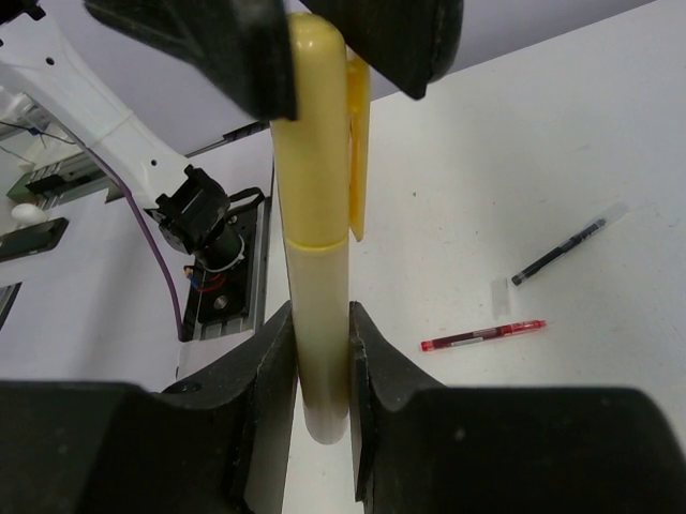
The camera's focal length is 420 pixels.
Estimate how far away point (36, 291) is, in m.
0.72
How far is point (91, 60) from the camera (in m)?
0.67
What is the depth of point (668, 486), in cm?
3.1
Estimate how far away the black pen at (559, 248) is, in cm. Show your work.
Physical size ≈ 14.7 cm
Edges: (511, 281), (625, 205)
Size in the image = √((625 - 511)² + (281 - 205)²) = 137 px
Depth = focal length · physical size / size in the image = 420 · 14.7 / 137 = 45.1 cm
